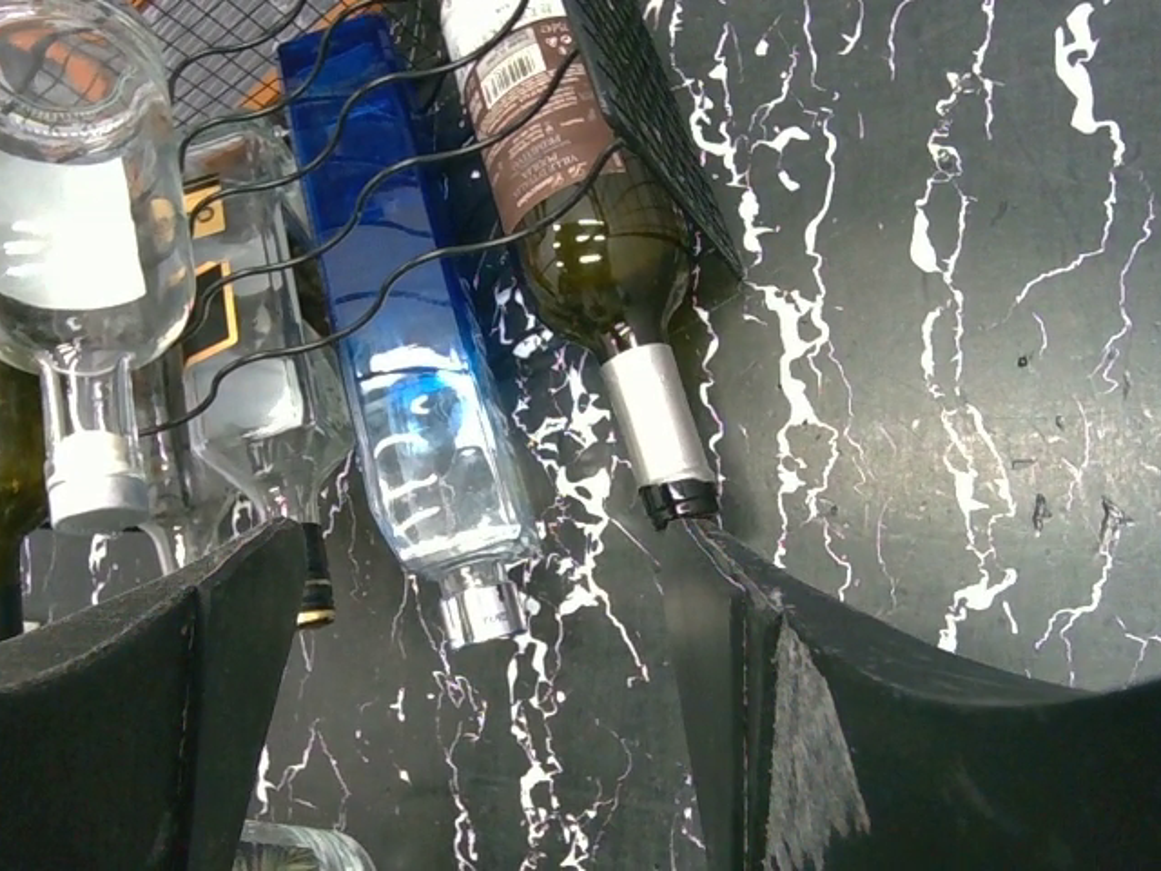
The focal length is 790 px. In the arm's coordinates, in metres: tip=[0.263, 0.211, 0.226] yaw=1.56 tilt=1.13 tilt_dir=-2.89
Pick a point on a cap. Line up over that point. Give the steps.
Cap: at (98, 494)
Spot straight below the gripper: (750, 564)
Offset right in the image: about -0.192 m
Offset up in the image: about 0.027 m
Image right, in the arm's axes = (cos(yaw), sin(yaw)) = (cos(1.56), sin(1.56)) = (0.011, 1.000)
Image up, in the arm's axes = (-sin(yaw), cos(yaw)) = (-1.000, 0.011)
Move = offset right * image right + offset up * image up = -0.192 * (0.011, 1.000) + 0.027 * (-1.000, 0.011) = (-0.029, -0.192) m
Target = tip + move = (0.263, 0.211) + (-0.029, -0.192) = (0.234, 0.019) m
Length of the move = sqrt((-0.029)^2 + (-0.192)^2) = 0.194 m
Lined up already (within 0.02 m)? 0.194 >= 0.02, so no
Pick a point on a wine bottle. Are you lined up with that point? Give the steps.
Wine bottle: at (68, 253)
Spot straight below the gripper: (750, 564)
Offset right in the image: about -0.208 m
Offset up in the image: about 0.120 m
Image right, in the arm's axes = (cos(yaw), sin(yaw)) = (cos(1.56), sin(1.56)) = (0.011, 1.000)
Image up, in the arm's axes = (-sin(yaw), cos(yaw)) = (-1.000, 0.011)
Move = offset right * image right + offset up * image up = -0.208 * (0.011, 1.000) + 0.120 * (-1.000, 0.011) = (-0.122, -0.207) m
Target = tip + move = (0.263, 0.211) + (-0.122, -0.207) = (0.141, 0.004) m
Length of the move = sqrt((-0.122)^2 + (-0.207)^2) = 0.240 m
Lined up (within 0.02 m)? 0.240 >= 0.02, so no
